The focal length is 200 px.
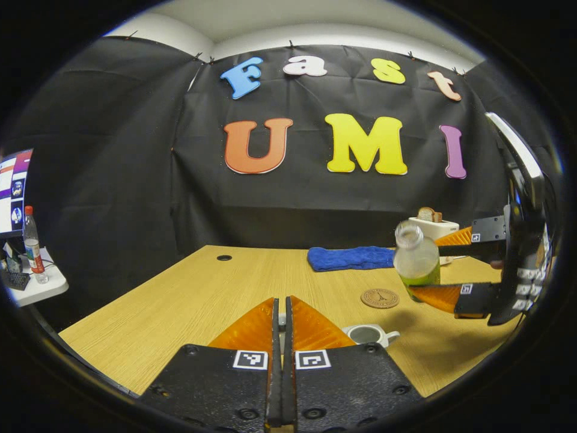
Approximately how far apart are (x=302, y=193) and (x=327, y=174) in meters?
0.134

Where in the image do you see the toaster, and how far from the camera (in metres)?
(433, 228), 0.483 metres

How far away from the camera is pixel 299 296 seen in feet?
1.299

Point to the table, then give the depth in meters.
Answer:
(184, 300), 0.329 meters

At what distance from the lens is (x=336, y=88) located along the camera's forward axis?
27.46 inches

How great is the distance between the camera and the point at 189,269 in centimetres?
50.3

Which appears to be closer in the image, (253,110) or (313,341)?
(313,341)

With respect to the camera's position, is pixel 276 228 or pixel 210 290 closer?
pixel 210 290

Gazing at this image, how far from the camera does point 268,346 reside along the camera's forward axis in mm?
77

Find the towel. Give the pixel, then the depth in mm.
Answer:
(350,258), 583 mm

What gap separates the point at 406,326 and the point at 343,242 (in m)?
0.515

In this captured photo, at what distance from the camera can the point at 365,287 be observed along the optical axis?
425mm

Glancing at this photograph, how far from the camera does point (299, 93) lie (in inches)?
29.06

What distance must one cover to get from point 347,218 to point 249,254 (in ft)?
1.341

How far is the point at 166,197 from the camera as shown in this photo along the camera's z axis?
769mm

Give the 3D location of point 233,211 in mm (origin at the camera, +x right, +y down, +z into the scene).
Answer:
(-232, -22, 788)

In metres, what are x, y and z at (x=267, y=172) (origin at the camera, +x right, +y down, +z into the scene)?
(-0.084, -0.204, 0.769)

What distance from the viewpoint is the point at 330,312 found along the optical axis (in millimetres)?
328

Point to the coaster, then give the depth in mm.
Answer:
(380,298), 356 mm

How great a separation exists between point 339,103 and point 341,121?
11.1 cm

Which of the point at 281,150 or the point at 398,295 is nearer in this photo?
the point at 398,295
